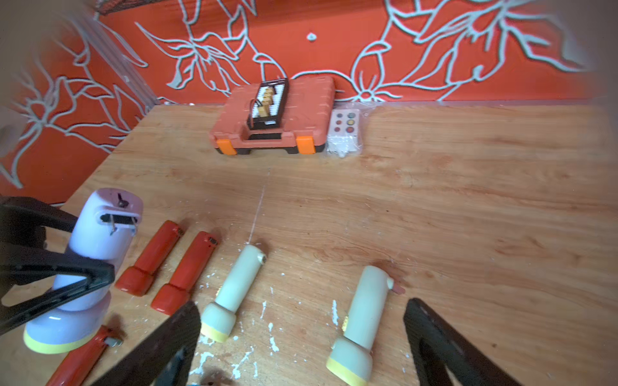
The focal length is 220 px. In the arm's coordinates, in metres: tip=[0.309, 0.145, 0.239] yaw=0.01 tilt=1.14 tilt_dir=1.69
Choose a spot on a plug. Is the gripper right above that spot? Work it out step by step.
Plug: at (118, 222)
Where the gripper would land: (340, 345)
Offset right in the image ≈ -0.163 m
Offset up in the image ≈ 0.071 m
Image right, in the arm's axes = (cos(yaw), sin(yaw)) = (cos(0.01), sin(0.01)) = (1.000, 0.010)
Image up, in the arm's axes = (-sin(yaw), cos(yaw)) = (-0.010, 1.000)
Move = offset right · image right + offset up · image up = -0.163 · (1.000, 0.010) + 0.071 · (-0.010, 1.000) = (-0.164, 0.069) m
Target = tip + move = (0.309, 0.145) + (-0.164, 0.069) = (0.145, 0.214) m
Distance to move = √((-0.164)² + 0.069²) = 0.178 m
Lined up (within 0.02 m)? 0.178 ≥ 0.02, so no
